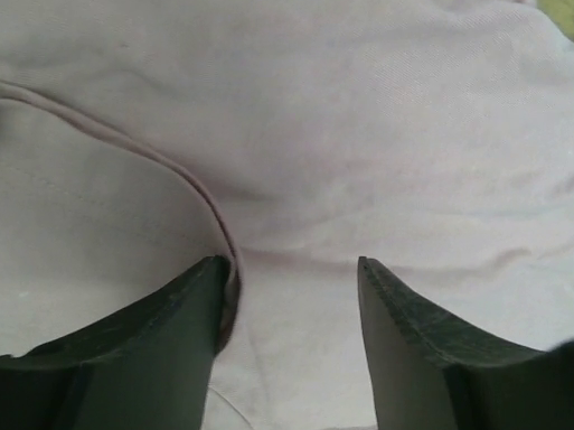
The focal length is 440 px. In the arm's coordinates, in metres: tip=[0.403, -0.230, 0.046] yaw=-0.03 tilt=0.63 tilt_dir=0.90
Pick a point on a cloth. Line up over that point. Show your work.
Cloth: pixel (293, 110)
Going straight down, the gripper lands at: (266, 235)
Error right in the picture ≈ 0.012 m
Error up in the picture ≈ 0.047 m
Picture right, in the arm's axes = (cos(yaw), sin(yaw)) = (cos(-0.03), sin(-0.03)) = (1.000, -0.030)
Picture up, in the arm's axes = (-sin(yaw), cos(yaw)) = (0.030, 1.000)
Move = error right · picture right + error up · picture up = 0.012 · (1.000, -0.030) + 0.047 · (0.030, 1.000) = (0.013, 0.047) m
Target = tip + move = (0.403, -0.230) + (0.013, 0.047) = (0.416, -0.183) m
Length of the move = √(0.013² + 0.047²) = 0.049 m
Lined up to begin with (within 0.02 m)? 0.049 ≥ 0.02, so no
